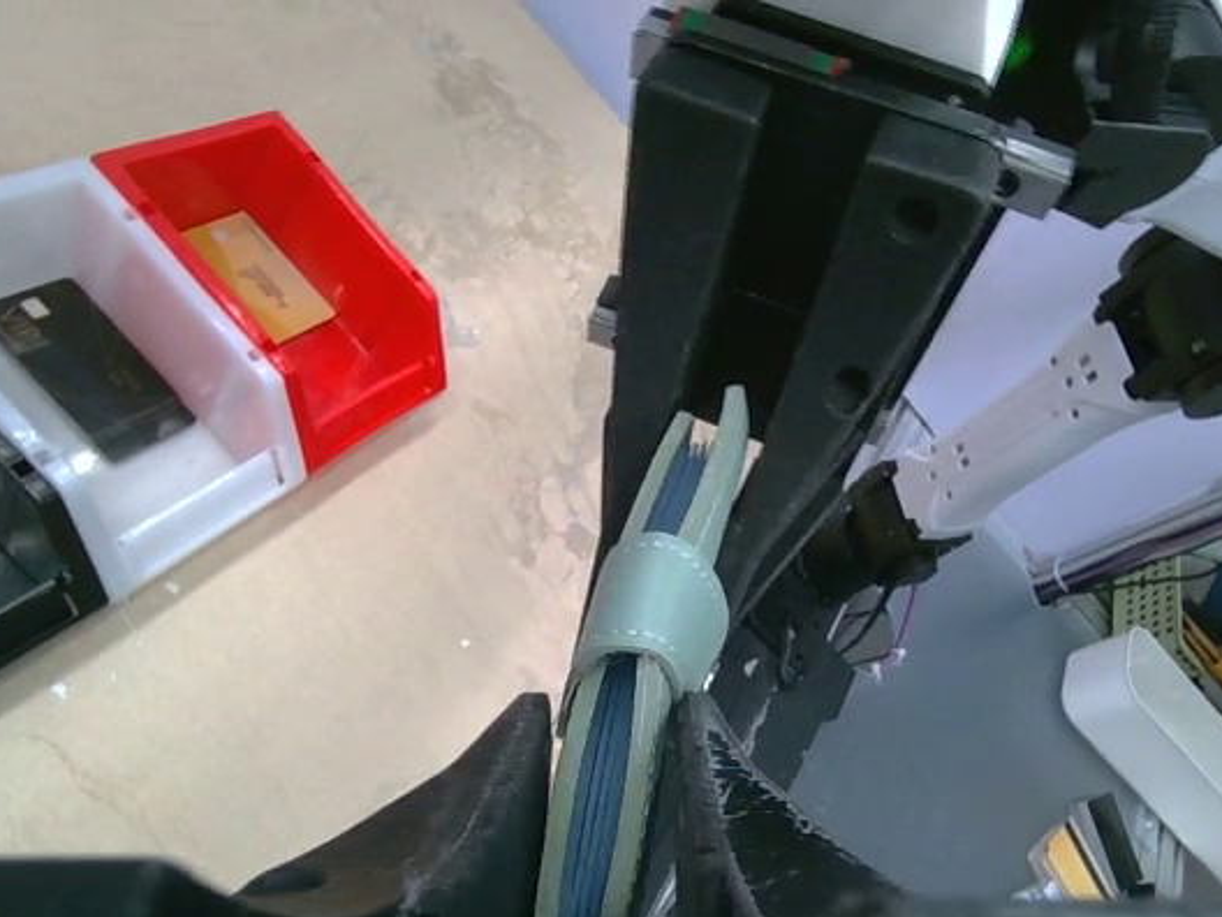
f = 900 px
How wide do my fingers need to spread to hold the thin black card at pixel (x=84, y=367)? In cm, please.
About 5.1 cm across.
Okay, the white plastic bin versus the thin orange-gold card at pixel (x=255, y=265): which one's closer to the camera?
The closer one is the white plastic bin.
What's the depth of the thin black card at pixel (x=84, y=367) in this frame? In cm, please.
Depth: 47.4 cm.
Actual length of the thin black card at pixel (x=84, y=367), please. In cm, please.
I make the thin black card at pixel (x=84, y=367) about 10.1 cm.
